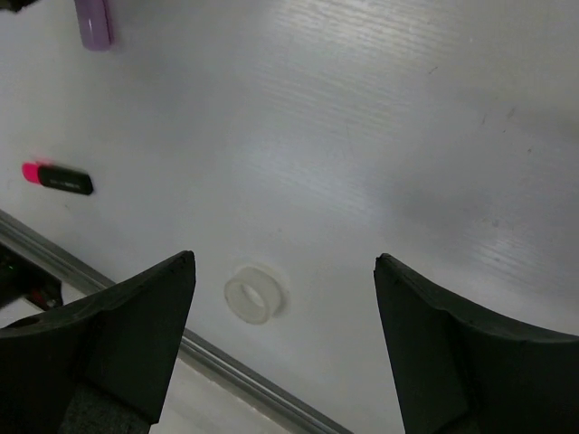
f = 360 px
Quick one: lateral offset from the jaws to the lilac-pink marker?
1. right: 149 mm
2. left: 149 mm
2
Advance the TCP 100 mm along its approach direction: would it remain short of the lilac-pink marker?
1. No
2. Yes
2
